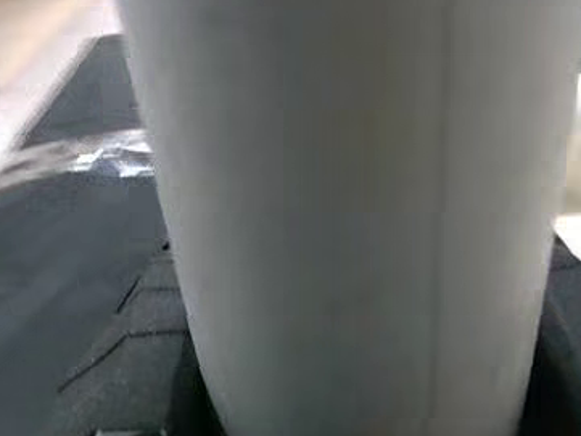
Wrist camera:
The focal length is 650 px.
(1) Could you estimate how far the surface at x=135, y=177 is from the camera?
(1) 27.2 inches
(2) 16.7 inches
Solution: 2
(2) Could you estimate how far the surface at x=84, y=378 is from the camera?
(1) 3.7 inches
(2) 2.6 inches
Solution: 2
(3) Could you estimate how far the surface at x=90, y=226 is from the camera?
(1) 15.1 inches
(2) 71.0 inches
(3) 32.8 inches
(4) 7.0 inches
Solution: 1
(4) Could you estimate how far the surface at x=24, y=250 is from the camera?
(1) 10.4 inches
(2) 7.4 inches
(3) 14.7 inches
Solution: 3
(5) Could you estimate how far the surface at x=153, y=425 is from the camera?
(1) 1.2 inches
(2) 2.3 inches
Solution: 2
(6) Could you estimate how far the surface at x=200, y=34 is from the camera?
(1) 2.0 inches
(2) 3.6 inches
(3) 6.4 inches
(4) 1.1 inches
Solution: 1
